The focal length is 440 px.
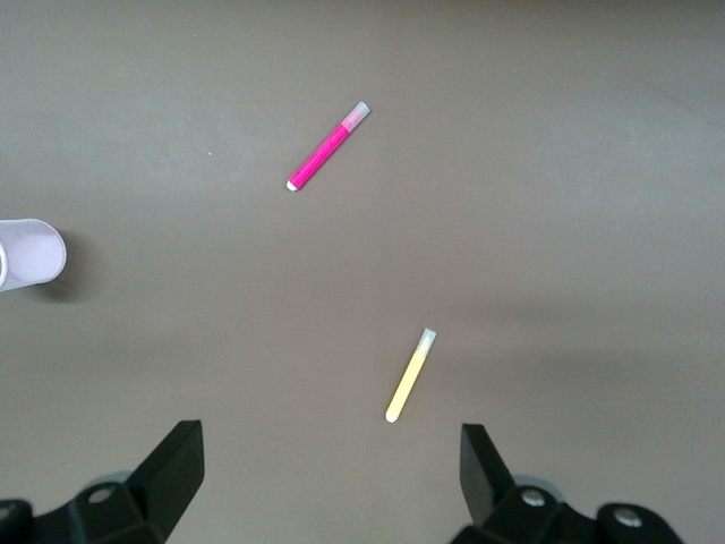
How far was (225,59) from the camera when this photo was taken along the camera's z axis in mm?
519

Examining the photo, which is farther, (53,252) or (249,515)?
(249,515)

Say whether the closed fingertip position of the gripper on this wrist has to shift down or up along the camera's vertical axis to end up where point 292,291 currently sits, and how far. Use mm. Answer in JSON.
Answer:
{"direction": "up", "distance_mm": 37}

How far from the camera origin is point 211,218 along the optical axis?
1.795 feet

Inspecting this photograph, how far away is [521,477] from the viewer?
0.591m

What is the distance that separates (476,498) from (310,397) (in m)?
0.471

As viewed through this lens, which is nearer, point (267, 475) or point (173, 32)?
point (173, 32)

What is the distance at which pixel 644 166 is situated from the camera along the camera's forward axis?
0.530m

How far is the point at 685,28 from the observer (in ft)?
1.666

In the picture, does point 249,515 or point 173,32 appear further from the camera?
point 249,515

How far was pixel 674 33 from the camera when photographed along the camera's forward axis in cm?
50.9

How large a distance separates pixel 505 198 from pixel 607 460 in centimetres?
38.0

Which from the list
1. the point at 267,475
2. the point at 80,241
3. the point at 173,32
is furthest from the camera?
the point at 267,475

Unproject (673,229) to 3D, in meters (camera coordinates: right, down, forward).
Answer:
(0.384, -0.055, 0.541)

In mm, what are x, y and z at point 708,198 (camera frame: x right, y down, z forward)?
(423, -92, 535)

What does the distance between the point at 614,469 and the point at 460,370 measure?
0.256 meters

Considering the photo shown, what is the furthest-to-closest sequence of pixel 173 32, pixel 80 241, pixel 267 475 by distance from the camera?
pixel 267 475
pixel 80 241
pixel 173 32

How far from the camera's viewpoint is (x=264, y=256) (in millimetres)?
553

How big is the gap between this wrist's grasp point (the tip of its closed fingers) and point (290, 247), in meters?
0.407

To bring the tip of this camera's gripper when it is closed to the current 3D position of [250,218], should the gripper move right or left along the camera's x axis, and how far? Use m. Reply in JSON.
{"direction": "left", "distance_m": 0.132}

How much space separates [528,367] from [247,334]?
0.368 meters

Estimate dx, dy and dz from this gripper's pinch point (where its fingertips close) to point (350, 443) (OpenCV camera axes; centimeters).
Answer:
(-0.9, 16.9, 42.4)

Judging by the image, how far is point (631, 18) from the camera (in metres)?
0.507

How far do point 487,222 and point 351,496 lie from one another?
1.349ft

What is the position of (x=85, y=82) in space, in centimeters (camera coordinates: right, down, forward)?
(-33.8, -23.2, 52.5)

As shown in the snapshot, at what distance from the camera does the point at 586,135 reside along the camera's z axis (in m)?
0.526

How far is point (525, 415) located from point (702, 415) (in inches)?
9.28
